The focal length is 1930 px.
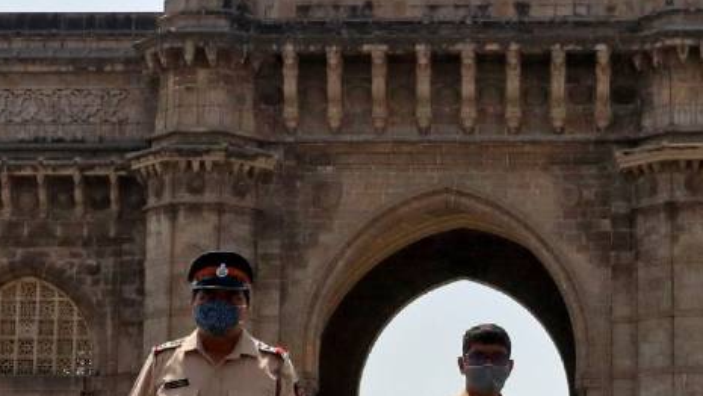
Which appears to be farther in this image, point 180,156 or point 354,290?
point 354,290

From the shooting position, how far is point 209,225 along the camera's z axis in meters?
33.3

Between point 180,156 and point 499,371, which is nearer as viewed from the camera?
point 499,371

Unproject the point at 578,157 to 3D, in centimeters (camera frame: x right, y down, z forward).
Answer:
(400, -71, 3399)

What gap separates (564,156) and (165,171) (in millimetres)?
6967

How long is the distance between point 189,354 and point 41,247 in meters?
27.0

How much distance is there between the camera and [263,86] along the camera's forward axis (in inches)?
1364

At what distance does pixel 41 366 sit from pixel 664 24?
1284 cm

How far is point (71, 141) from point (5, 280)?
2814mm

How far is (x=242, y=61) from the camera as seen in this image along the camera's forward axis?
34.2m

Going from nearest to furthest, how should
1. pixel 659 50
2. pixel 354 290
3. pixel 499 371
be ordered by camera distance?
pixel 499 371 < pixel 659 50 < pixel 354 290

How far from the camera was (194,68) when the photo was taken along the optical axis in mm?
34042

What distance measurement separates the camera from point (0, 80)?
119ft

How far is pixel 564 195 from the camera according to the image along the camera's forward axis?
33881 mm

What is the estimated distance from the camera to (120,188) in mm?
35218

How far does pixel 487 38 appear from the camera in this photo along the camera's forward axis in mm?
33755

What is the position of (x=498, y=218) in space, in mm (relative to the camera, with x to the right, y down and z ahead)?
(2585, 357, 34043)

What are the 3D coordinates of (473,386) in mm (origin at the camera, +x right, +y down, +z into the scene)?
(592, 912, 9326)

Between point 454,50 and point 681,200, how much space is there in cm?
477

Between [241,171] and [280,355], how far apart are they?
24.6m

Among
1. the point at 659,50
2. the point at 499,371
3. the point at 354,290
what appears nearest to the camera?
the point at 499,371

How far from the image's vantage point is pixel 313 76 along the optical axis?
34578 mm

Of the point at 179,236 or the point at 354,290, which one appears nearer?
the point at 179,236
